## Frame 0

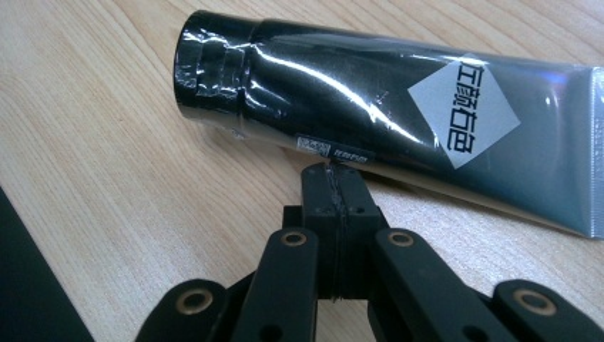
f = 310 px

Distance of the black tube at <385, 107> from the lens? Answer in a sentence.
It's roughly 9.8cm from the lens.

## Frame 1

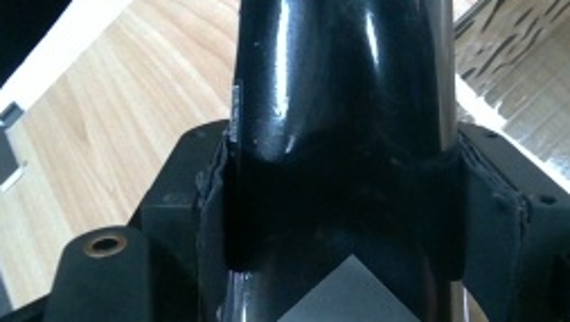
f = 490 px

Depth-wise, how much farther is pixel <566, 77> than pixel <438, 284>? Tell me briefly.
Around 13.6cm, I think.

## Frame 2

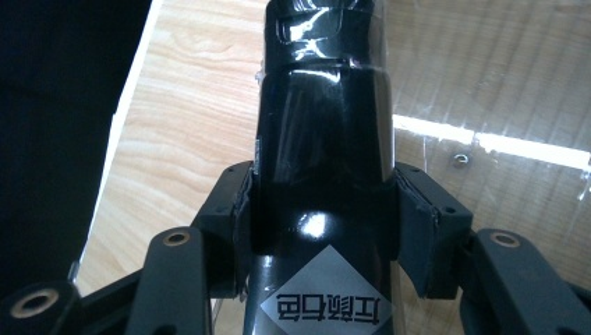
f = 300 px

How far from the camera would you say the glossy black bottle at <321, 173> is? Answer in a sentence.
That's 8.2cm.

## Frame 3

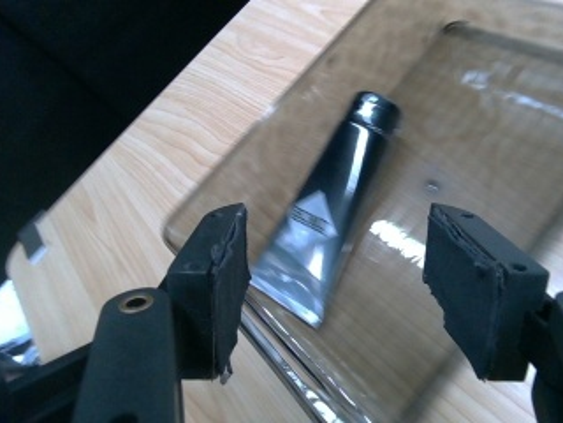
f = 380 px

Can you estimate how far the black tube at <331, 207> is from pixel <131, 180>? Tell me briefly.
Roughly 22.9cm in a straight line.

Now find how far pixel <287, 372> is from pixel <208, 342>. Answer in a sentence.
The distance is about 17.2cm.

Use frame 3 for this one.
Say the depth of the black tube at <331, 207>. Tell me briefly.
About 23.4cm.

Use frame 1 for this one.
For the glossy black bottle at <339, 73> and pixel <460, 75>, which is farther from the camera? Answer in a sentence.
That's pixel <460, 75>.

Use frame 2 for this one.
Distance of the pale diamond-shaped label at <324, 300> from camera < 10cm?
yes

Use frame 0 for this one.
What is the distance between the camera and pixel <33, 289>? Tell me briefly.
11.8cm from the camera.

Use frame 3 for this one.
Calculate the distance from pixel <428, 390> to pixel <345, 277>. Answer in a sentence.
I'd say 7.7cm.

